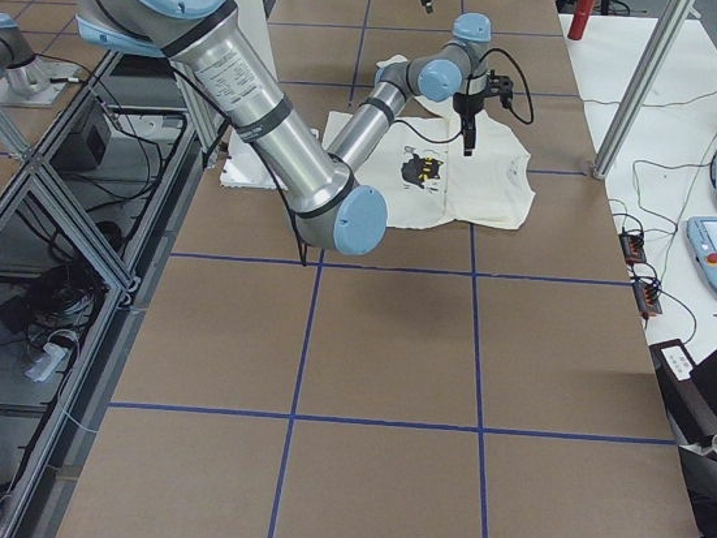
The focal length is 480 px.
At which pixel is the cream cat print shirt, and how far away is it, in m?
(423, 173), 1.452 m
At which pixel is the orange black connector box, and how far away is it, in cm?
(634, 249), 137.7 cm
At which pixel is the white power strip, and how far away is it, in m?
(43, 369), 1.846 m
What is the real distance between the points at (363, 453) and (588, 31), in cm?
208.2
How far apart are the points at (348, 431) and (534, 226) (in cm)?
75.7
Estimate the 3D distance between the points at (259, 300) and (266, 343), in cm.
12.4
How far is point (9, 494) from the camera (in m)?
1.603
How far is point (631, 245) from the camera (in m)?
1.378
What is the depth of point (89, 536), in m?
0.893
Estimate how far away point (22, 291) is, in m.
2.046
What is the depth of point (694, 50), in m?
2.055
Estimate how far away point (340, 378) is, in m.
1.074
